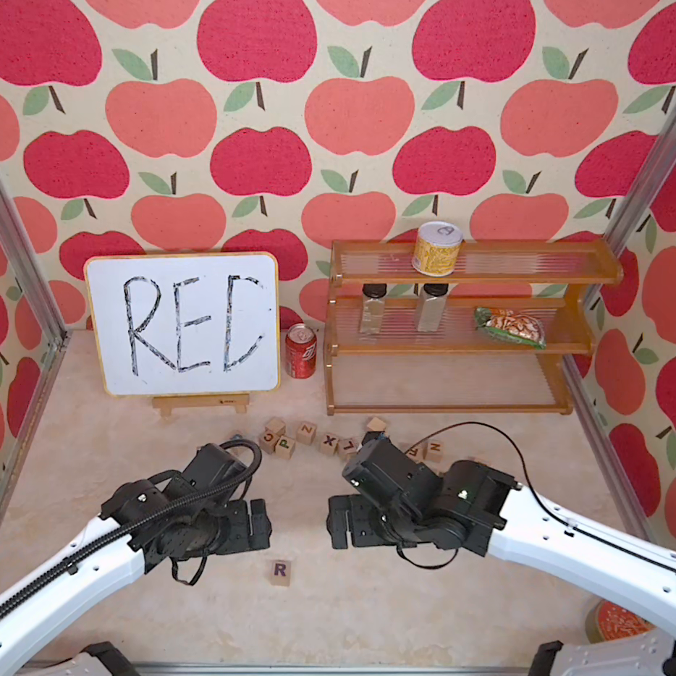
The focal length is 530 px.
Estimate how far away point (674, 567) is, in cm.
43.9
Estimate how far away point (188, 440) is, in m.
1.047
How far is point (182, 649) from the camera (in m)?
0.810
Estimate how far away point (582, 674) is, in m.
0.599
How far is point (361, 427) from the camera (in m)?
1.057
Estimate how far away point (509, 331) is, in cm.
95.2
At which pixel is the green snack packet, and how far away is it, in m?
(522, 328), 0.952 m
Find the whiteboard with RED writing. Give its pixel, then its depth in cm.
(172, 324), 99.2 cm
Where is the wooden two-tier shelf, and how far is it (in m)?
(497, 334), 0.965 m
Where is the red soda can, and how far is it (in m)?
(301, 342), 1.070 m
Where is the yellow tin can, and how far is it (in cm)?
(434, 256), 88.3 cm
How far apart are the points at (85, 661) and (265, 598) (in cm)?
30.3
